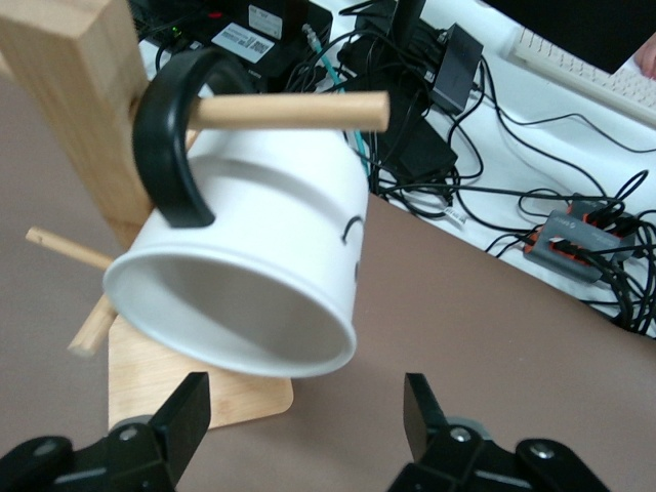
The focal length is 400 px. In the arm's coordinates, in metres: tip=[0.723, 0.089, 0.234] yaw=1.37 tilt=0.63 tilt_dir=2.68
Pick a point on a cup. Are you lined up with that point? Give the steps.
Cup: at (256, 267)
Going straight down, the gripper lands at: (275, 441)
Gap right in the picture ~ -0.023 m
Gap up in the picture ~ 0.027 m
Picture right, in the arm's axes = (cos(yaw), sin(yaw)) = (cos(1.37), sin(1.37)) = (0.199, 0.980)
Picture up, in the arm's axes = (-sin(yaw), cos(yaw)) = (-0.980, 0.199)
Move = gap right * picture right + gap up * picture up = -0.023 * (0.199, 0.980) + 0.027 * (-0.980, 0.199) = (-0.031, -0.017) m
Goal = tip + move = (0.723, 0.089) + (-0.031, -0.017) = (0.692, 0.072) m
Distance to move = sqrt((-0.031)**2 + (-0.017)**2) = 0.035 m
Lined up (within 0.02 m)? 0.035 >= 0.02, so no
